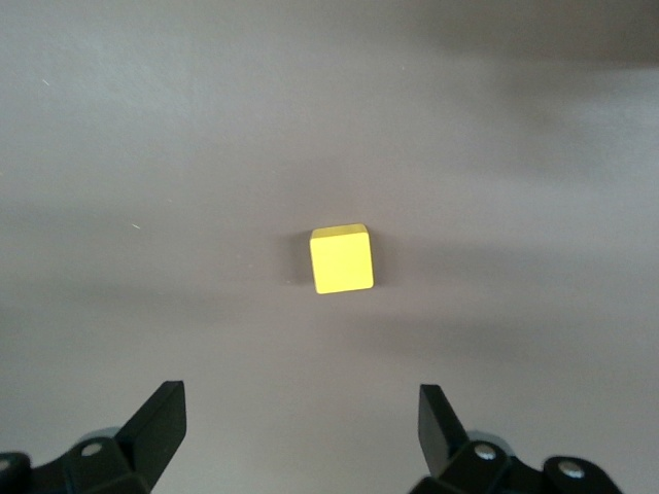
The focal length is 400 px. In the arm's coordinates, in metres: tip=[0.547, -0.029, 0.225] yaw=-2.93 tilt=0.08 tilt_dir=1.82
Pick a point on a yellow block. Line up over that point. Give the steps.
Yellow block: at (341, 259)
Going straight down, the gripper lands at: (316, 277)
Offset right in the picture ≈ 0.021 m
Offset up in the picture ≈ 0.016 m
Picture right, in the arm's axes = (cos(yaw), sin(yaw)) = (cos(-2.93), sin(-2.93)) = (-0.978, -0.210)
Picture up, in the arm's axes = (-sin(yaw), cos(yaw)) = (0.210, -0.978)
Move = offset right × picture right + offset up × picture up = 0.021 × (-0.978, -0.210) + 0.016 × (0.210, -0.978) = (-0.017, -0.020) m
Goal = tip + move = (0.547, -0.029) + (-0.017, -0.020) = (0.530, -0.049) m
Distance to move = √((-0.017)² + (-0.020)²) = 0.026 m
Lined up to begin with (within 0.02 m)? 0.026 ≥ 0.02, so no
